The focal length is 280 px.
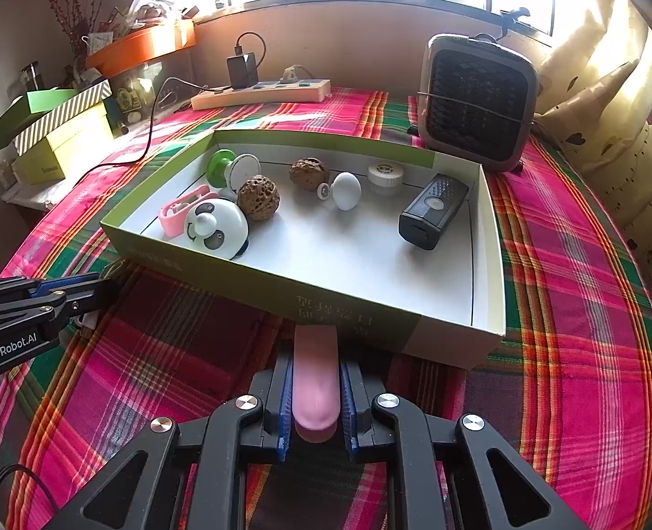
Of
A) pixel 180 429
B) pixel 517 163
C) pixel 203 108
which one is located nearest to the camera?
pixel 180 429

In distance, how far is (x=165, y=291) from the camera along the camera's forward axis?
15.3 centimetres

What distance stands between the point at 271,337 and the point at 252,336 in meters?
0.010

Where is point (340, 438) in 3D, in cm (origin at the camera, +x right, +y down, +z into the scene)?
(0.7, 7.2, 10.1)

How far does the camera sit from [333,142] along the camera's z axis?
0.211 meters

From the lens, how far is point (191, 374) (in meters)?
0.119

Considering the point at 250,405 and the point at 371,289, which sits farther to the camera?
the point at 371,289

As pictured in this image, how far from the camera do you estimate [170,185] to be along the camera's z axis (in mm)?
203

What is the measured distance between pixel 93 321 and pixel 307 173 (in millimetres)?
180

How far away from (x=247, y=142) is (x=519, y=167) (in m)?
0.290

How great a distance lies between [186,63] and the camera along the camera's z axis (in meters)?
0.489

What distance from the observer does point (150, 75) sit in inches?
16.30

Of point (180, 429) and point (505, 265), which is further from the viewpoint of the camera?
point (505, 265)

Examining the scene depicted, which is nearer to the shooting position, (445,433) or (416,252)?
(445,433)

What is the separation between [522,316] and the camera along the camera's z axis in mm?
136

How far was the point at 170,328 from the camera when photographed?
5.36 inches

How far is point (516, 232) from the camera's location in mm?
184

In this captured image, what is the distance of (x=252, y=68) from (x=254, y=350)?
1.610 ft

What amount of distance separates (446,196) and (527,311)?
3.56 inches

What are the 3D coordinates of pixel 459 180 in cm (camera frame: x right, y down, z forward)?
(10.3, -6.5, 19.2)

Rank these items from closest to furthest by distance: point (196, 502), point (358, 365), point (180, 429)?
point (196, 502) < point (180, 429) < point (358, 365)

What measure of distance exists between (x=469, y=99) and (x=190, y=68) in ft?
2.123

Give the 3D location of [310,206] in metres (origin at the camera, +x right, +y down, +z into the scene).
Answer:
(-0.011, -0.042, 0.198)
